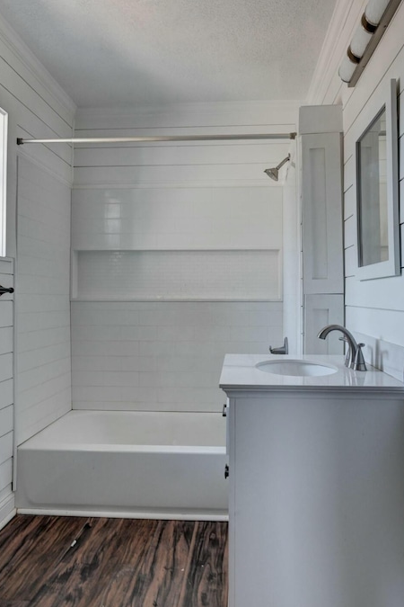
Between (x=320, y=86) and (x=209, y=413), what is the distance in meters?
2.33

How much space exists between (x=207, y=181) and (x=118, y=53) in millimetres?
1133

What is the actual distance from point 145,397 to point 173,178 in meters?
1.63

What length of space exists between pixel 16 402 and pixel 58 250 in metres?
1.13

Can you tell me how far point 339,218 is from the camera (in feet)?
8.12

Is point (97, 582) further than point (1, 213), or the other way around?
point (1, 213)

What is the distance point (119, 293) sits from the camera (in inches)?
147

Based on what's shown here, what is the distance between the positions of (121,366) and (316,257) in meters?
1.82

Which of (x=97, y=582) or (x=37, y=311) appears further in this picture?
(x=37, y=311)

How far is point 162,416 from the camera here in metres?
3.60

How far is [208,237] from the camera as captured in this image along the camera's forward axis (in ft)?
12.0

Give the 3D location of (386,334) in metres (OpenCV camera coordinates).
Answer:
(0.65, 0.10, 1.78)

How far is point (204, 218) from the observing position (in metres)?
3.65

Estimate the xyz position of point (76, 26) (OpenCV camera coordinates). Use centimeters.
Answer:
(-67, -147, 253)

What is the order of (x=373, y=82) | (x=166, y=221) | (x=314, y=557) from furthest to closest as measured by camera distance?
(x=166, y=221)
(x=373, y=82)
(x=314, y=557)

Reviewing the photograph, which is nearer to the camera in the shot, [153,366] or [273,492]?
[273,492]

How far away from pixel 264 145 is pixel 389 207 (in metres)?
2.18

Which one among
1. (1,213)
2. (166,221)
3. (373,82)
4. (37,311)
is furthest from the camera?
(166,221)

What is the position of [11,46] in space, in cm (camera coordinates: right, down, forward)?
(-104, -140, 259)

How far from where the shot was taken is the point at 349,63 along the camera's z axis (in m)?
2.03

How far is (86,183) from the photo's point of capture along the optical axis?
3701 mm

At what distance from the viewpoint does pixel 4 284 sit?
8.55 feet

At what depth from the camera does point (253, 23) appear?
251cm
